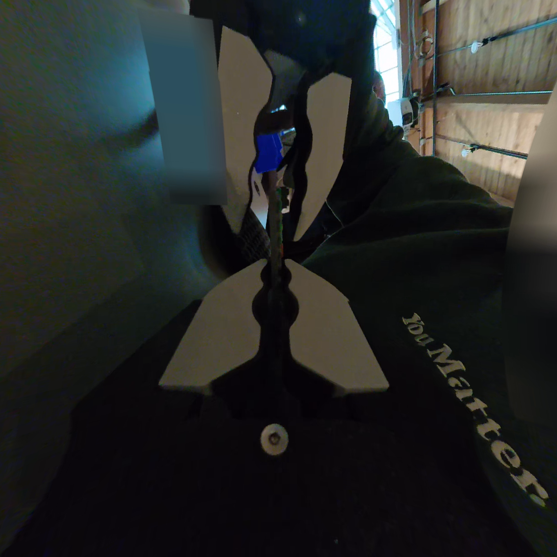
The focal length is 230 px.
How far does point x=497, y=154 lie from the point of view of this shot (m)? Answer in a sentence.
The depth is 3.15 m.
Do you think point x=508, y=478 or point x=526, y=20 is closer to the camera? Answer in a sentence.
It's point x=508, y=478.
Find the distance between point x=49, y=331 and the camera. I need it in m. Answer in a sentence.
That's 0.09 m.
Which of point x=498, y=142 and point x=515, y=77 is the camera farther from? Answer in a sentence.
Point x=498, y=142 sits farther back.
Judging from the image, how far is point x=508, y=478 from point x=515, y=77 (m)? Tell me briefly.
roughly 4.32 m
distance point x=420, y=150 and point x=498, y=142
I need it in m. Tell me briefly.
Close to 1.54 m.
Now find how far point x=497, y=154 is from point x=526, y=20. I need it in m. Tell me briefly.
Estimated: 1.30 m.
Looking at this photo, what's the depth of point x=420, y=150 (m)? Tell me briefly.
4.46 m from the camera.
